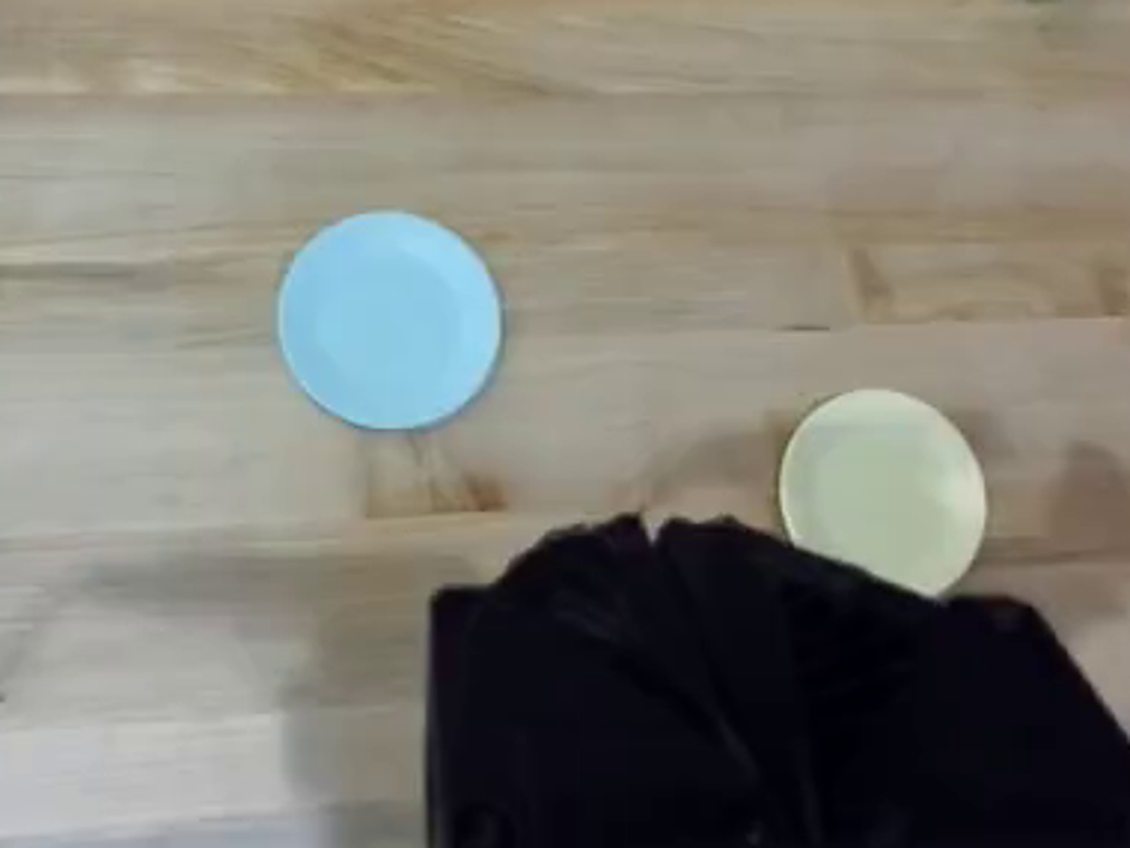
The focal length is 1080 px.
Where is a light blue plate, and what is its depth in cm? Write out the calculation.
Location: (391, 293)
Endpoints: (278, 321), (501, 321)
Span in the image = 501 - 278 = 223 px
Physical span ≈ 11.5 cm
Distance = focal length · physical span / span in the image = 1080 · 11.5 / 223 = 55.7 cm
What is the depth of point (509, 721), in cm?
14.0
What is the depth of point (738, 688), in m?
0.148
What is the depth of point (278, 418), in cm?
54.7
